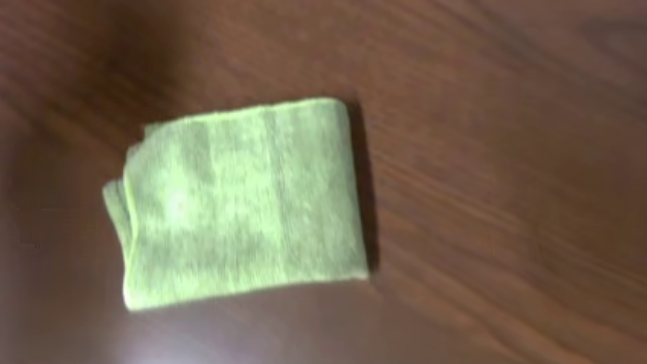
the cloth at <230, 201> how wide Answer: 15.8 cm
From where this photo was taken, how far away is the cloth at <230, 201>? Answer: 30.8 cm
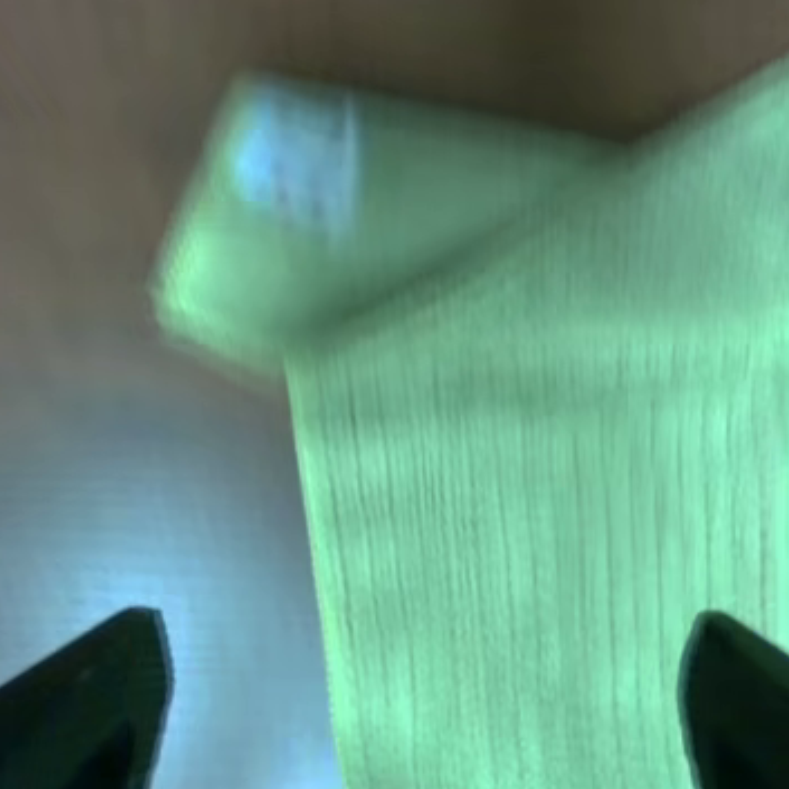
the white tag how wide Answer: 3.0 cm
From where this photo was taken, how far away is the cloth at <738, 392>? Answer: 20.8 cm
